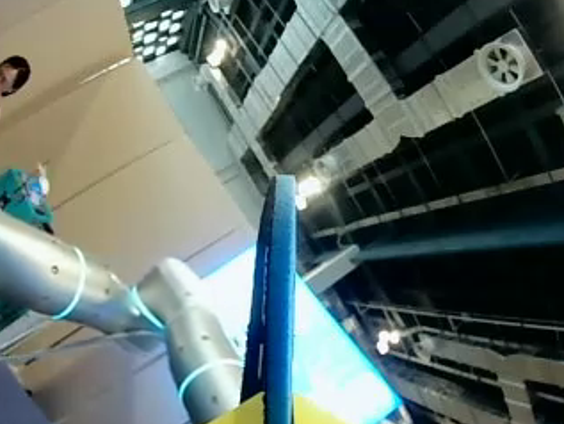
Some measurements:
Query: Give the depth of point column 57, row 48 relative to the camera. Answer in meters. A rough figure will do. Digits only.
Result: 2.1
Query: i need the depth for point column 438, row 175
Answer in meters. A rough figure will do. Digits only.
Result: 4.5
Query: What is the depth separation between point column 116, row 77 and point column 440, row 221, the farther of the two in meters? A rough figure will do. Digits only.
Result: 2.3
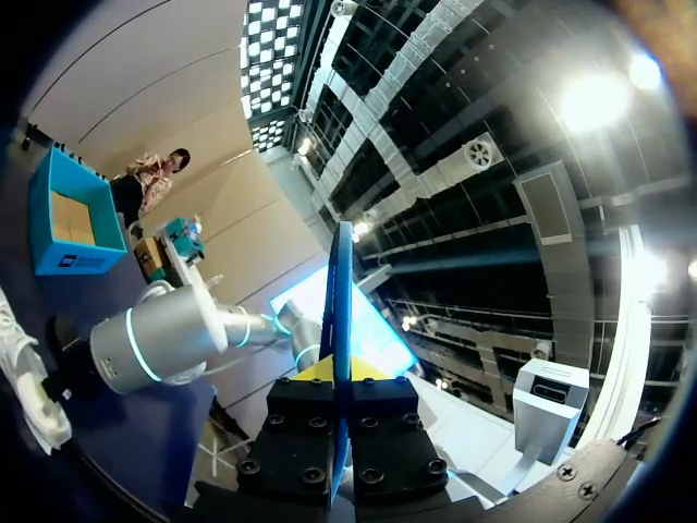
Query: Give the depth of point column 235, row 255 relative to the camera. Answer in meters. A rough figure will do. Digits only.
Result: 2.1
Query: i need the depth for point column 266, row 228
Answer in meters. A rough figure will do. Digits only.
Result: 2.2
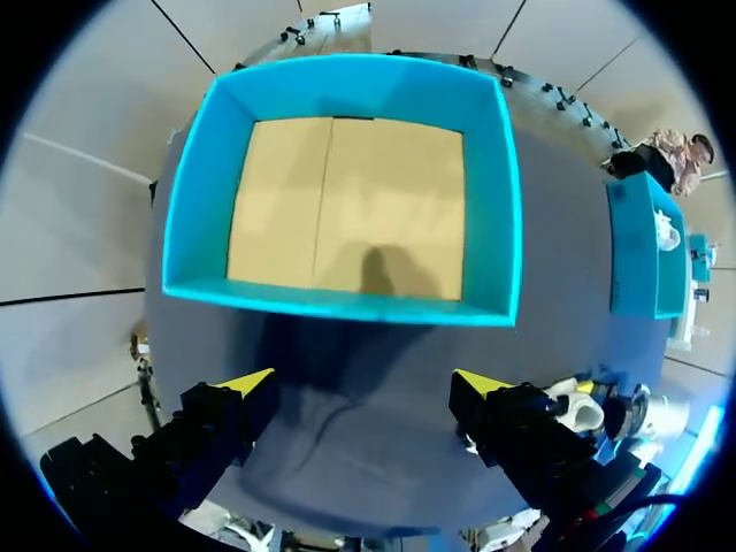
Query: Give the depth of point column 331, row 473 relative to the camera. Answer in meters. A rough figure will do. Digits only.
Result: 0.4
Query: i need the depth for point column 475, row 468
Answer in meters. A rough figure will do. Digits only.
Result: 0.3
